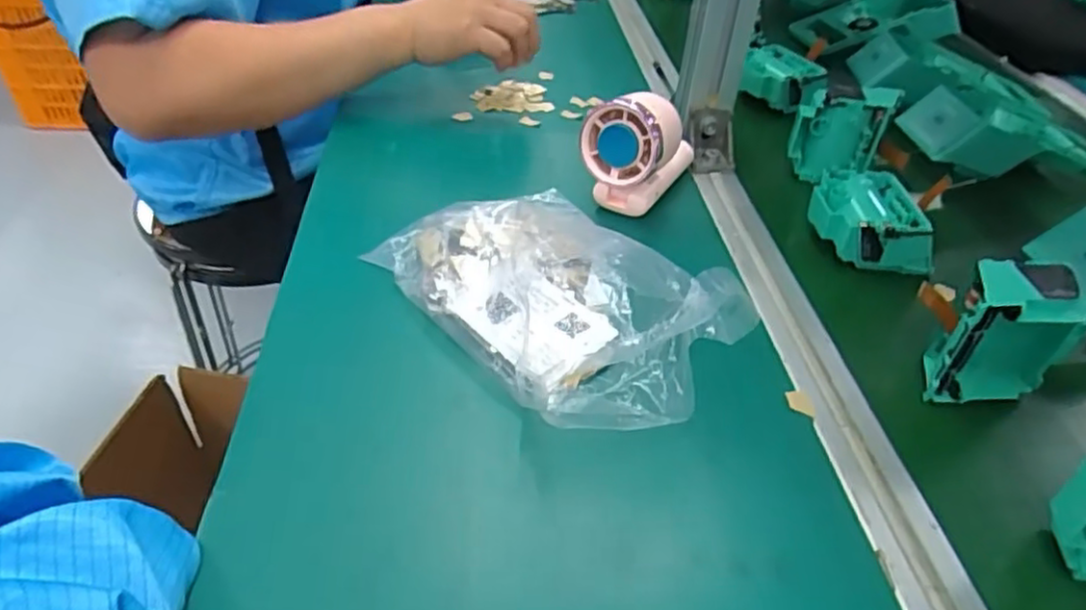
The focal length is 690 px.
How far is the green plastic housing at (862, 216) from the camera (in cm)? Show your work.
Edge pixels: (808, 221), (930, 221)
Real span ~ 8.7 cm
Span in the image = 930 - 808 = 122 px
Depth = focal length * real span / span in the image = 690 * 8.7 / 122 = 49.2 cm
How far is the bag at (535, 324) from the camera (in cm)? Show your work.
Edge pixels: (413, 223), (687, 420)
Real span ~ 20.0 cm
Span in the image = sqrt((687 - 413)**2 + (420 - 223)**2) = 337 px
Depth = focal length * real span / span in the image = 690 * 20.0 / 337 = 40.9 cm
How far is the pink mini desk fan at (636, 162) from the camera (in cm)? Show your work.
Edge pixels: (639, 91), (639, 217)
Real span ~ 9.3 cm
Span in the image = 217 - 91 = 126 px
Depth = focal length * real span / span in the image = 690 * 9.3 / 126 = 50.9 cm
